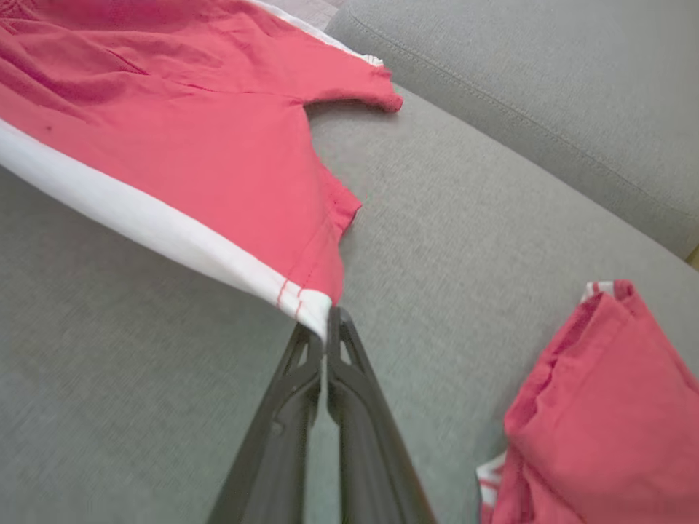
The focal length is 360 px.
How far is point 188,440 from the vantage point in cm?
16.0

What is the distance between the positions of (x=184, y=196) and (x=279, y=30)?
215 mm

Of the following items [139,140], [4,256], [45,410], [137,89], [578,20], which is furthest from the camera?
[578,20]

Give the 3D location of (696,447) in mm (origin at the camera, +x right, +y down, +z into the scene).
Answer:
(168, 90, 172)

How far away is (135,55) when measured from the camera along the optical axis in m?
0.261

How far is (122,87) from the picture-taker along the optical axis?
0.800 ft

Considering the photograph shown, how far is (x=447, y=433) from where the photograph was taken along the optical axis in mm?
189

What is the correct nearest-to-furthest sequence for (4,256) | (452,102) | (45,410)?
(45,410)
(4,256)
(452,102)

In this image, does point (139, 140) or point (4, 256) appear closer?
point (4, 256)

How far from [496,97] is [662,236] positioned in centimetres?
25.3

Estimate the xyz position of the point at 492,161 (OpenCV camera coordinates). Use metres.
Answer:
(0.123, -0.086, 0.328)

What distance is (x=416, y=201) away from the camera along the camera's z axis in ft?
0.874

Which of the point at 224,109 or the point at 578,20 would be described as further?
the point at 578,20

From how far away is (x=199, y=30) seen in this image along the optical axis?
30.8 centimetres

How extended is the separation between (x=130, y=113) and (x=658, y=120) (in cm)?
57.8

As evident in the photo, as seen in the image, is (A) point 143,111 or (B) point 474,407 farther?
(A) point 143,111

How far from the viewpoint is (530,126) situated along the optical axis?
443 mm

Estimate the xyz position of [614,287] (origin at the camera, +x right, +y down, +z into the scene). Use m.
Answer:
(0.165, 0.016, 0.233)

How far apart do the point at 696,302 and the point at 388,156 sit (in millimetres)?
283

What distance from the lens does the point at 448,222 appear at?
26.4 cm

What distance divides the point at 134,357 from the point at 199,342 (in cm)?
3.3

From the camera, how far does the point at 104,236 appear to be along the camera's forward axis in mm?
197

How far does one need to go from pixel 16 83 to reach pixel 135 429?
22.3 cm
